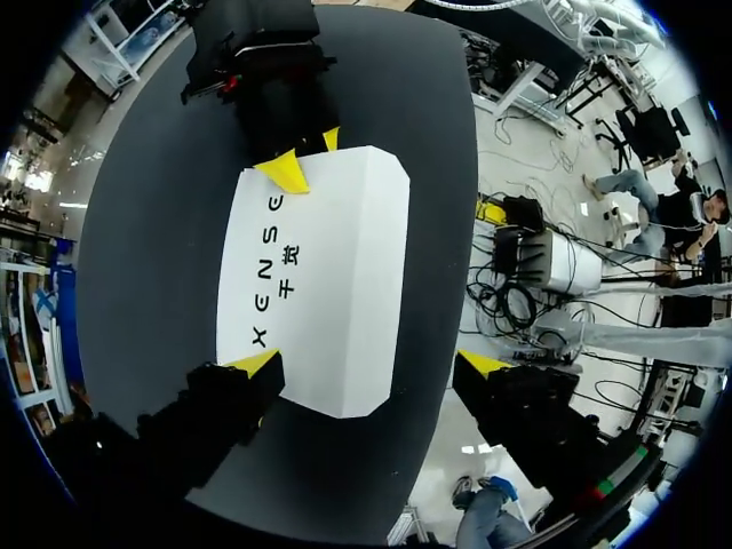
Is the spot at pixel (310,341) nearer the camera than the spot at pixel (562,320), or is it the reverse? Format: JSON

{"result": "spot at pixel (310,341)"}

I'm trying to tell which is farther from the camera, the spot at pixel (313,135) or the spot at pixel (426,232). Format: JSON

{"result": "spot at pixel (426,232)"}

Taking depth into account, what's the distance between the spot at pixel (426,232) and the spot at pixel (562,320) in m? Format: JSON

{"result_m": 0.964}

Is the spot at pixel (539,355) nearer the camera than the spot at pixel (249,260), or is it the reverse? Format: JSON

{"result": "spot at pixel (249,260)"}

How far does the spot at pixel (539,355) sit from the spot at pixel (313,135) in m? Format: JSON

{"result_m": 1.187}

